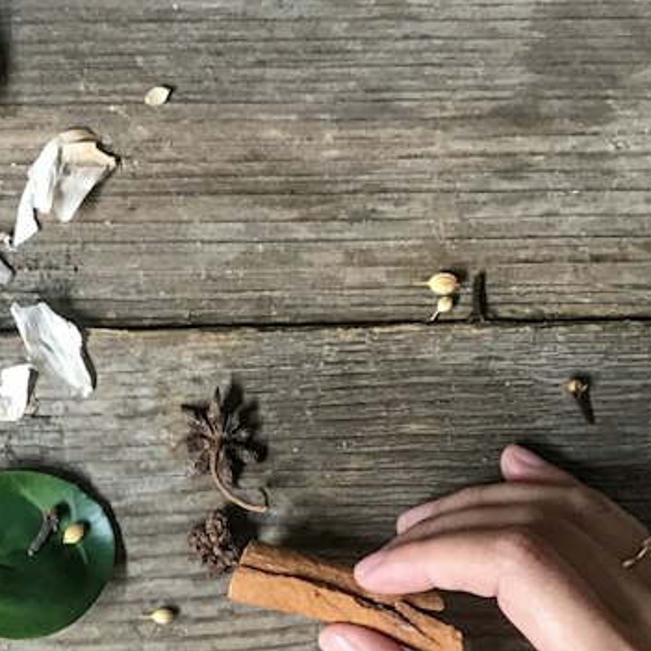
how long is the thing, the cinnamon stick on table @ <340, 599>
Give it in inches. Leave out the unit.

2.3

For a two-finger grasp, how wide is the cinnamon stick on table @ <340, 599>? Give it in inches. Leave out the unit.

0.6

